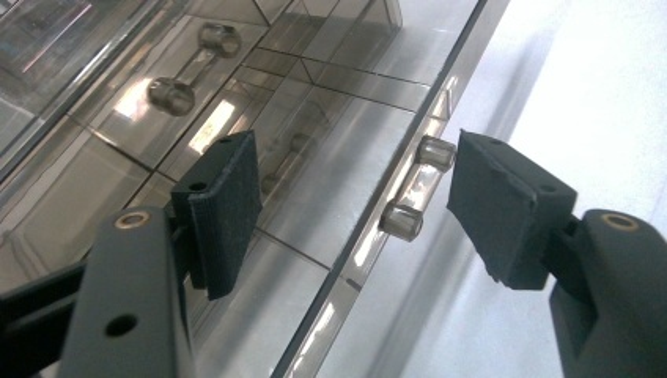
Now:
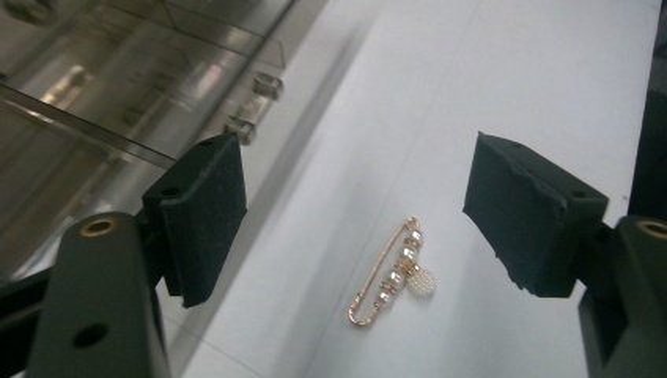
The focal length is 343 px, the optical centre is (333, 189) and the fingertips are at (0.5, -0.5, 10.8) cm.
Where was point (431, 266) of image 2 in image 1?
out of view
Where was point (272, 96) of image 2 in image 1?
[444, 168]
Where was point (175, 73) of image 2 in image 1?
[311, 129]
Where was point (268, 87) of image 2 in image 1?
[439, 157]
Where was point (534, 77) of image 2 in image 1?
out of view
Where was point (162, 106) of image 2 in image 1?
[297, 169]
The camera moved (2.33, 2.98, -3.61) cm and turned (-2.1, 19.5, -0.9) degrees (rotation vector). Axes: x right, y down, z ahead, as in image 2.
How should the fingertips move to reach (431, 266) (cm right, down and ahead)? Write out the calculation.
Same point in image 1: out of view, so can't triangulate
Depth by eye ≈ 16.0 cm
Right of the camera = (x − centre x) × depth ÷ focal length = (431 − 333) × 16.0 ÷ 343 = 4.6 cm
Down from the camera = (y − centre y) × depth ÷ focal length = (266 − 189) × 16.0 ÷ 343 = 3.6 cm
From the fingertips = (right, down, depth) − fingertips = (4.6, 3.6, 16.0) − (0.5, -0.5, 10.8) = (4.1, 4.1, 5.2) cm
Would closing now pinch that exact spot? no
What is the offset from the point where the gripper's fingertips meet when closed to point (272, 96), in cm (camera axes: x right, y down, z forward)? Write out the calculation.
Same point in image 1: (444, 168)
Lens distortion: small
With the camera's turn undone = (444, 168) rotated by (2.1, -19.5, 0.9) degrees = (324, 157)
Shift in y = 157 − 96 = 61 px
Pixels from centre = 157 − 189 = -32 px
Depth = (focal length × move down − pixels from centre × move ahead) ÷ shift = (343 × 2.98 − (-32) × (-3.61)) ÷ 61 = (1022.14 − 115.52) ÷ 61 = 906.62 ÷ 61 = 14.9 cm
Right of the camera = (x − centre x) × depth ÷ focal length = (272 − 333) × 14.9 ÷ 343 = -2.6 cm
Down from the camera = (y − centre y) × depth ÷ focal length = (96 − 189) × 14.9 ÷ 343 = -4.0 cm
From the fingertips = (right, down, depth) − fingertips = (-2.6, -4.0, 14.9) − (0.5, -0.5, 10.8) = (-3.1, -3.5, 4.1) cm
Would closing now pinch that exact spot? no
